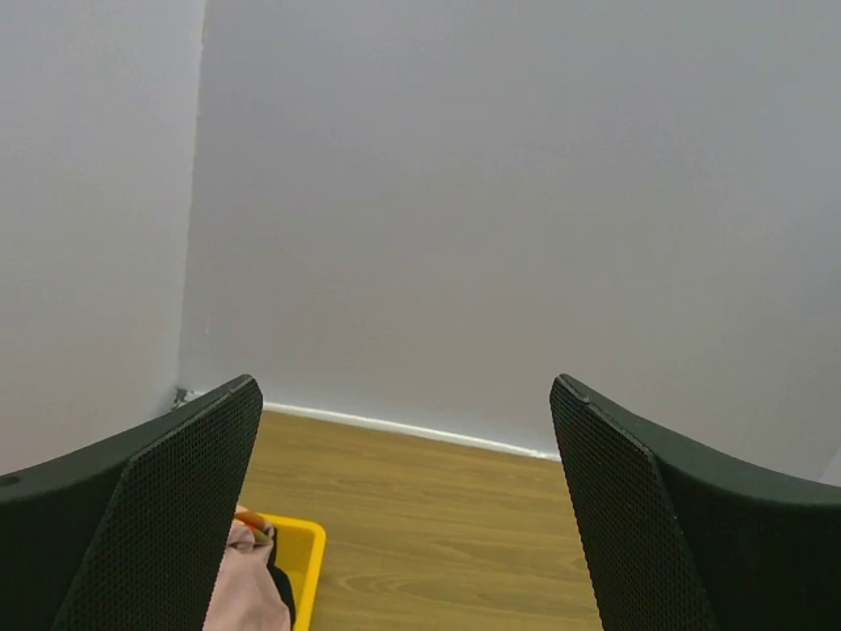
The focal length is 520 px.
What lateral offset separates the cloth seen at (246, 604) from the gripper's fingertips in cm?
left 12.7
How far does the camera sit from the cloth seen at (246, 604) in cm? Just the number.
38.4
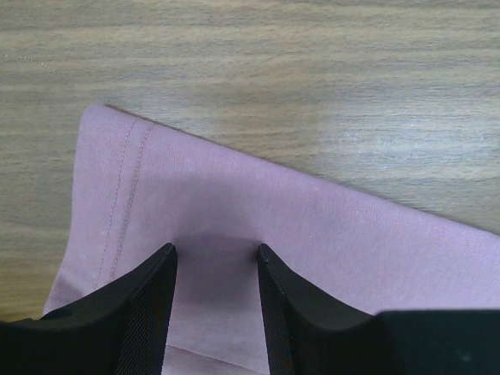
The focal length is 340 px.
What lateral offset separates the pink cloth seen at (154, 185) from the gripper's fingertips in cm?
left 2.7
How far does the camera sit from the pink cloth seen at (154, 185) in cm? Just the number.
15.0
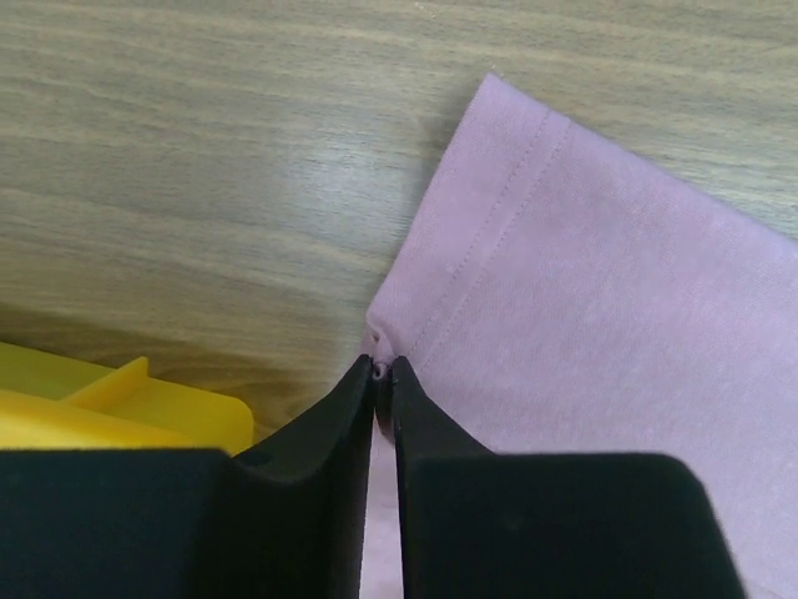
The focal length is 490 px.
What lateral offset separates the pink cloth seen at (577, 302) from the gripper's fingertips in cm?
right 6.0
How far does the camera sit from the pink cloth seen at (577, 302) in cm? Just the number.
14.8
